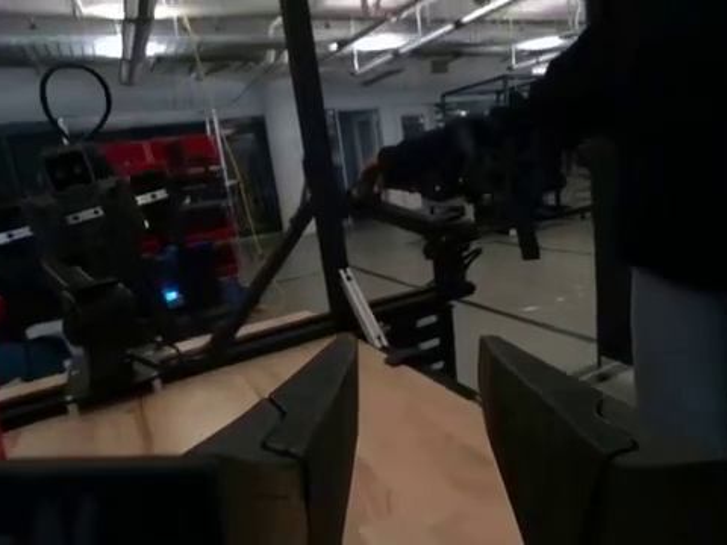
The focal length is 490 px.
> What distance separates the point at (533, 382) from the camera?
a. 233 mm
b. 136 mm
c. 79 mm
c
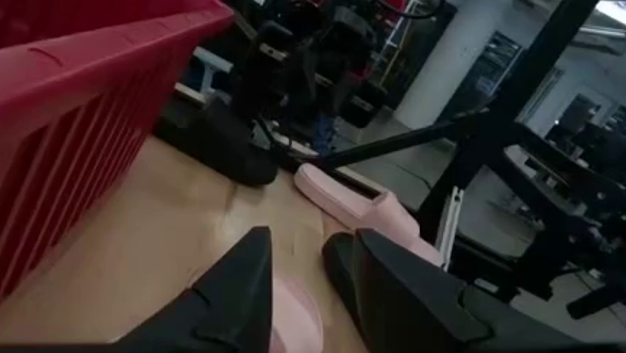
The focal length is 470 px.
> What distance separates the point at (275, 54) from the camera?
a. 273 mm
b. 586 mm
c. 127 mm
b
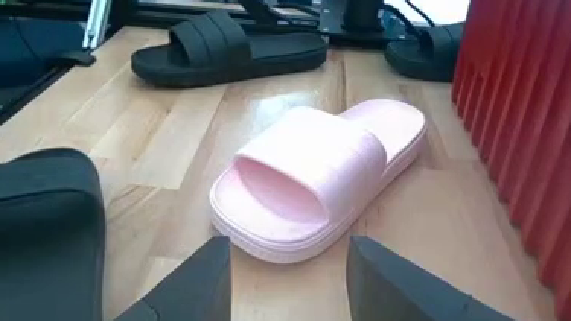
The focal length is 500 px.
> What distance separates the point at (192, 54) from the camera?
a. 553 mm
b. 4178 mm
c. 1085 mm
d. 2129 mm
a
